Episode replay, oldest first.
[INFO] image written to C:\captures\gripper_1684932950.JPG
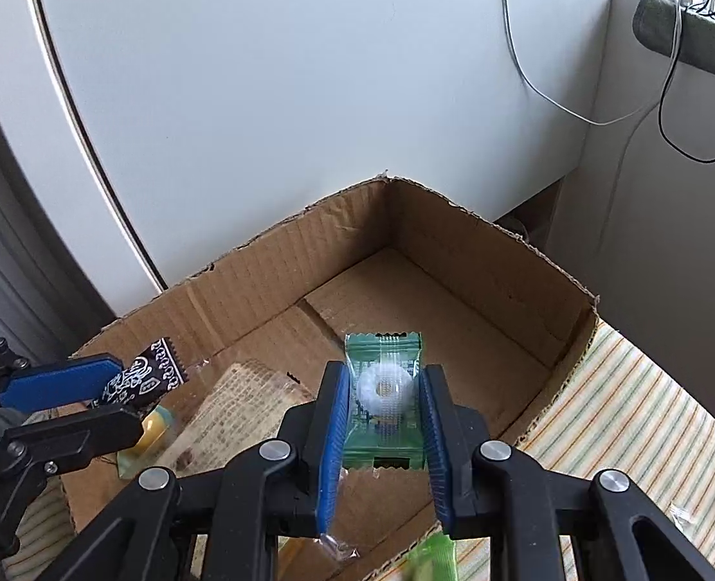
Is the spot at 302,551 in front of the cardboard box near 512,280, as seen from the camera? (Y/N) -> Y
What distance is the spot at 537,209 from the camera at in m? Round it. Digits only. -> 0.66
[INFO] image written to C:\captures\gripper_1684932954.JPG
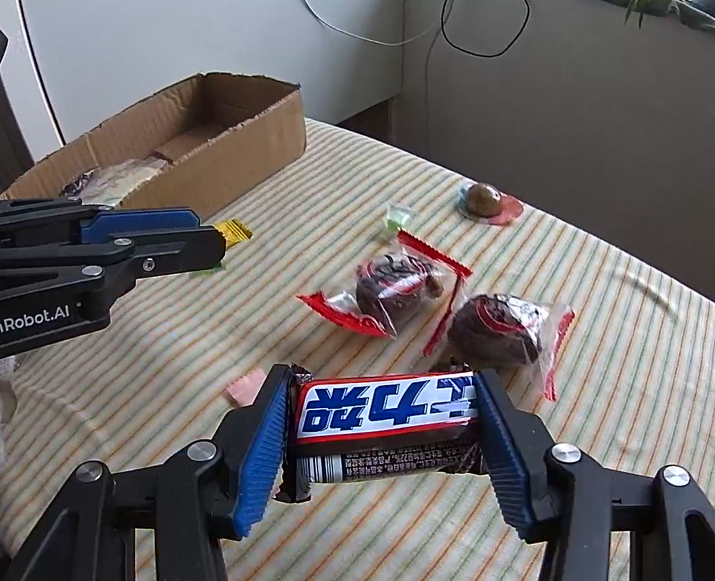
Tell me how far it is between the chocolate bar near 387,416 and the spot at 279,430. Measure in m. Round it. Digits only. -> 0.03
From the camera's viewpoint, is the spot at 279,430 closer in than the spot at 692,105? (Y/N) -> Y
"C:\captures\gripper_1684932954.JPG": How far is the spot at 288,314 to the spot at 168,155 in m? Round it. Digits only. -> 0.25
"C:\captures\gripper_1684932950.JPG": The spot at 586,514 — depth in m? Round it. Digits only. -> 0.06
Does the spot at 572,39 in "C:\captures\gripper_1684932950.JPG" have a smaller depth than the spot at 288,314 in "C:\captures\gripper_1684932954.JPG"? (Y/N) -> N
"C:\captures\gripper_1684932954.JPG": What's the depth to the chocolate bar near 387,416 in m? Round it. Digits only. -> 0.10
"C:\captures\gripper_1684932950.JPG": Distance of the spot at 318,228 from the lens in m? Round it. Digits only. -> 0.25
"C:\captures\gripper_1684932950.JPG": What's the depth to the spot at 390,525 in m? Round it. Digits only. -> 0.17
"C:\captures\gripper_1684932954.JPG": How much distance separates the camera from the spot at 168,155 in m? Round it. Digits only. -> 0.35
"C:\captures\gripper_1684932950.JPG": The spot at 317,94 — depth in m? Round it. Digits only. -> 0.25
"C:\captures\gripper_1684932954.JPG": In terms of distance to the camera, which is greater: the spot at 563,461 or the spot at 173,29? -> spot at 173,29
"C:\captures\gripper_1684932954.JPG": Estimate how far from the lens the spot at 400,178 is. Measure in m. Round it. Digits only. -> 0.31
